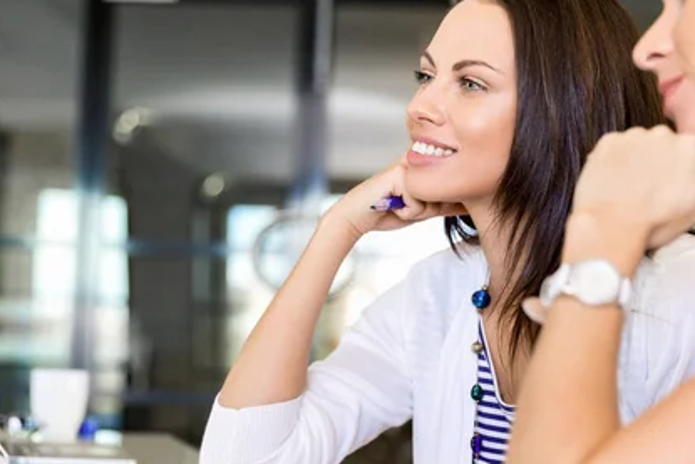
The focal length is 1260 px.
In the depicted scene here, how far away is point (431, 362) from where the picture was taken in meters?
1.66

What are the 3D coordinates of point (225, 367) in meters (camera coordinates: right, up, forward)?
(-0.42, -0.47, 4.36)

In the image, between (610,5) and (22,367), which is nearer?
(610,5)

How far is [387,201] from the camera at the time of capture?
174cm

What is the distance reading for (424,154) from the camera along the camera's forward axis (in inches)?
66.8

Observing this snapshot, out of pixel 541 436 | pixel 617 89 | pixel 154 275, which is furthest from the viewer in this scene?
pixel 154 275

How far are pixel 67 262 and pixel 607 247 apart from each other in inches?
141

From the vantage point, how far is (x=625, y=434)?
851 mm

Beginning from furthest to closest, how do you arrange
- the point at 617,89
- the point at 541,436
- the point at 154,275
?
1. the point at 154,275
2. the point at 617,89
3. the point at 541,436

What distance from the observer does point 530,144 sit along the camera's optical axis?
1622 mm

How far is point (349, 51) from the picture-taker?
4420 millimetres

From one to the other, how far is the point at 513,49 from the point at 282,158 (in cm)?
278

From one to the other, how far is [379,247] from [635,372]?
2.98 metres

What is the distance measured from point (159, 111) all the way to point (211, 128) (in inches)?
7.5

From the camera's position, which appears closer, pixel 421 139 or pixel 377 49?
pixel 421 139

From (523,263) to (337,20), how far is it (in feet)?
9.48

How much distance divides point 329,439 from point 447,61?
531 millimetres

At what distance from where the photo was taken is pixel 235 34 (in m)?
4.41

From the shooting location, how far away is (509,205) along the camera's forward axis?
164cm

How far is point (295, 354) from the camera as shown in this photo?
1555 mm

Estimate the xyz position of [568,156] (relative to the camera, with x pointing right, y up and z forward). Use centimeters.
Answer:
(28, 10, 161)

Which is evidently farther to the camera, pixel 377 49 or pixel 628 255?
pixel 377 49

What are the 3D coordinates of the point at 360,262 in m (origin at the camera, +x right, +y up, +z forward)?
(0.05, -0.10, 4.38)
